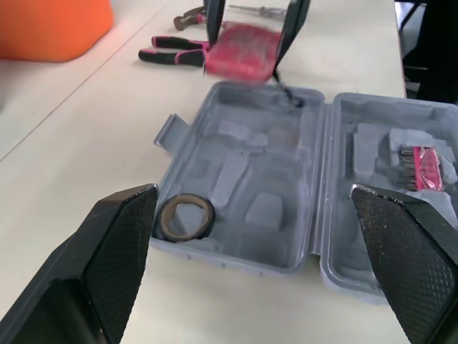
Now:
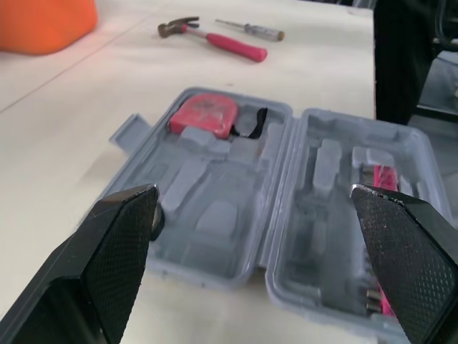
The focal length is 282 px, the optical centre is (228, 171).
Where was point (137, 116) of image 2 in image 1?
[175, 116]
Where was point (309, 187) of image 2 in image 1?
[350, 173]
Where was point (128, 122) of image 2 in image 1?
[168, 124]
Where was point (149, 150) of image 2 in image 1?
[189, 148]
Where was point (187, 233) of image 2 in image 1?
[238, 227]
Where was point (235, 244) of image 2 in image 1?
[285, 234]
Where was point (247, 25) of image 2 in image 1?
[262, 8]
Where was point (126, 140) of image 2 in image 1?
[168, 141]
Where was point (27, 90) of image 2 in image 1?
[61, 97]
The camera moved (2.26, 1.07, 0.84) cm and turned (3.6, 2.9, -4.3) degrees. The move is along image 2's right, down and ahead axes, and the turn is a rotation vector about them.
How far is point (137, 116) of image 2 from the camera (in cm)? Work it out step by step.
Same point in image 1: (175, 116)
Lens distortion: small
With the camera's turn undone = (175, 116) rotated by (-3.6, -2.9, 4.3) degrees = (164, 129)
Disparity in x = 164 - 137 = 27 px
Pixels from centre = 164 - 228 = -64 px
Depth = (focal length · move right - pixels from centre · move ahead) / disparity = (282 · 2.26 - (-64) · 0.84) / 27 = (637.32 - (-53.76)) / 27 = 691.08 / 27 = 25.6 cm
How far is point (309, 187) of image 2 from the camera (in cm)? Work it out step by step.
Same point in image 1: (350, 173)
Lens distortion: small
With the camera's turn undone = (350, 173) rotated by (-3.6, -2.9, 4.3) degrees = (333, 199)
Disparity in x = 333 - 309 = 24 px
Pixels from centre = 333 - 228 = 105 px
Depth = (focal length · move right - pixels from centre · move ahead) / disparity = (282 · 2.26 - 105 · 0.84) / 24 = (637.32 - 88.2) / 24 = 549.12 / 24 = 22.9 cm
